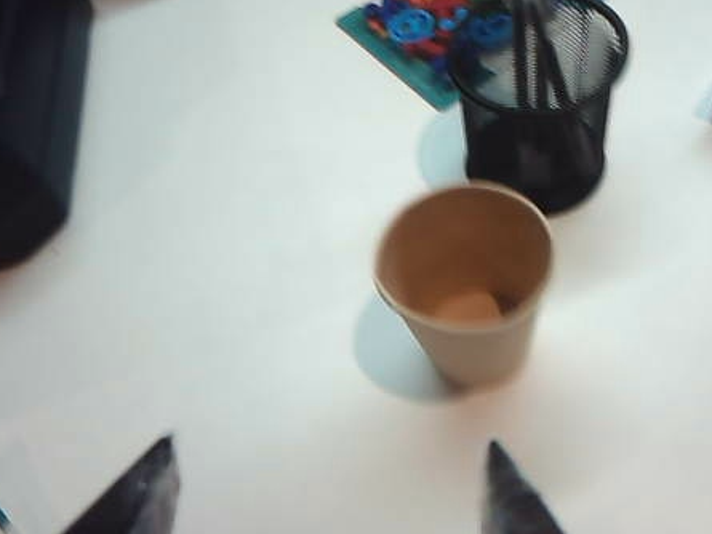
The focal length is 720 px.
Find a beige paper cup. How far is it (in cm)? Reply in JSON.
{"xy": [464, 280], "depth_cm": 37.6}
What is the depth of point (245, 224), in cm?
44.6
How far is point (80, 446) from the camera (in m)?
0.38
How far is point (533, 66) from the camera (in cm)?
39.6
